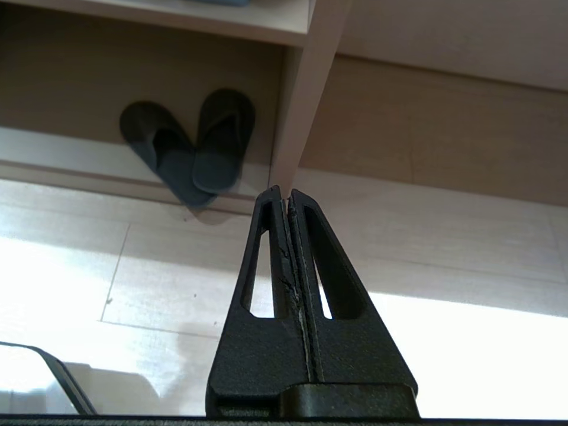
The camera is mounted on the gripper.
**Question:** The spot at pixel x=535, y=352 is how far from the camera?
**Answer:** Estimated at 760 mm.

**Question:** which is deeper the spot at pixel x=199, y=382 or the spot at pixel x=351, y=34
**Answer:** Farther: the spot at pixel x=351, y=34

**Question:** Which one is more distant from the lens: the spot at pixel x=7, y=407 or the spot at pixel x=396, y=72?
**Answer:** The spot at pixel x=396, y=72 lies farther out.

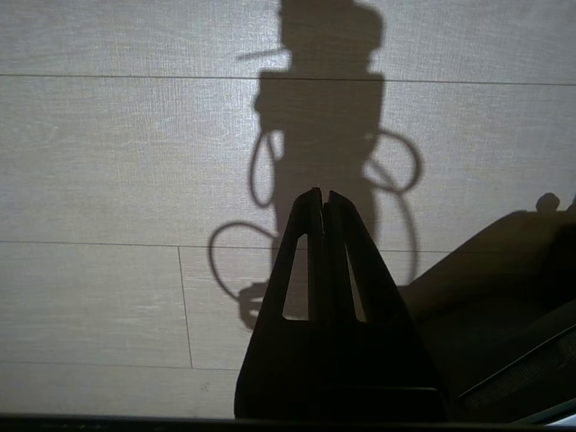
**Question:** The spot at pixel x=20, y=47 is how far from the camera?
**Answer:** Estimated at 399 mm.

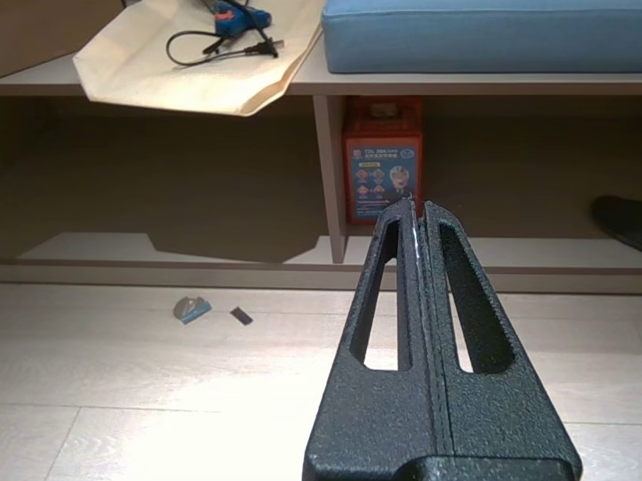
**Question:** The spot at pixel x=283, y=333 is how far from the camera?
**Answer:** Estimated at 911 mm.

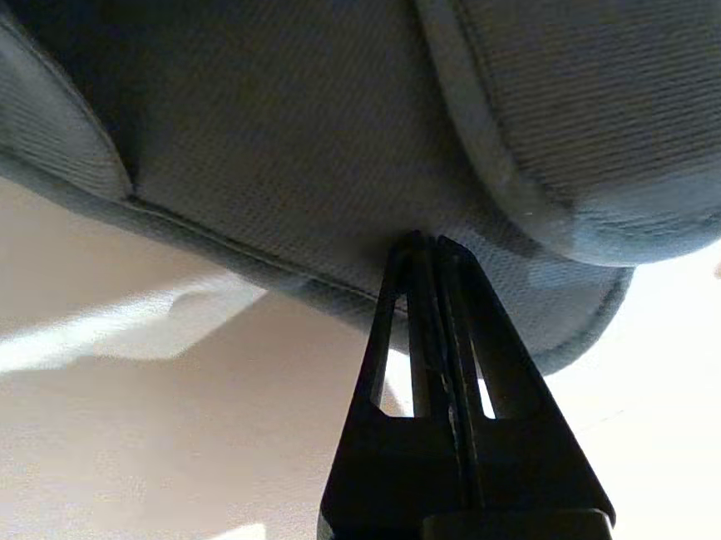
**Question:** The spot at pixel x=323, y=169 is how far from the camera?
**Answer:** Estimated at 152 mm.

